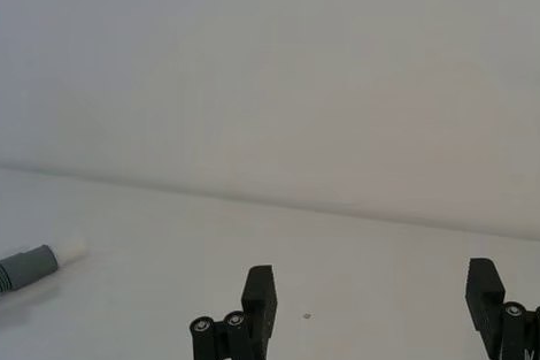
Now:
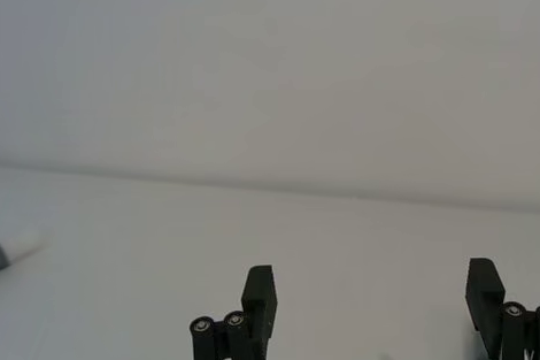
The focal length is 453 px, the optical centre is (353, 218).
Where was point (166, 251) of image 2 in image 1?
[212, 265]
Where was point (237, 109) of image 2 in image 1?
[287, 133]
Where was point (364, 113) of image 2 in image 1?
[410, 142]
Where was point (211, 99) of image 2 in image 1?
[263, 122]
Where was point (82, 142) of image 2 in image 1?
[134, 156]
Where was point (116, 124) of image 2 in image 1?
[169, 141]
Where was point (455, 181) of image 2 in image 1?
[494, 211]
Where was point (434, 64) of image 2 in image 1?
[481, 100]
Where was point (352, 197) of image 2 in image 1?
[391, 222]
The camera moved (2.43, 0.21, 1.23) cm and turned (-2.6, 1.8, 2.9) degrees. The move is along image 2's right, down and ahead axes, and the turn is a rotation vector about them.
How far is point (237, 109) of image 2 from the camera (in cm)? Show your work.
In image 1: (287, 133)
Lens distortion: small
With the camera's turn undone = (287, 133) rotated by (2.6, -1.8, -2.9) degrees = (267, 115)
Disparity in x = 267 - 237 = 30 px
Pixels from centre = 267 - 353 = -86 px
Depth = (focal length * move right - pixels from centre * move ahead) / disparity = (453 * 2.43 - (-86) * 1.23) / 30 = (1100.79 - (-105.78)) / 30 = 1206.57 / 30 = 40.2 cm
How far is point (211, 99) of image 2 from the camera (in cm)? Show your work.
In image 1: (263, 122)
Lens distortion: small
With the camera's turn undone = (263, 122) rotated by (2.6, -1.8, -2.9) degrees = (242, 105)
Disparity in x = 242 - 211 = 31 px
Pixels from centre = 242 - 353 = -111 px
Depth = (focal length * move right - pixels from centre * move ahead) / disparity = (453 * 2.43 - (-111) * 1.23) / 31 = (1100.79 - (-136.53)) / 31 = 1237.32 / 31 = 39.9 cm
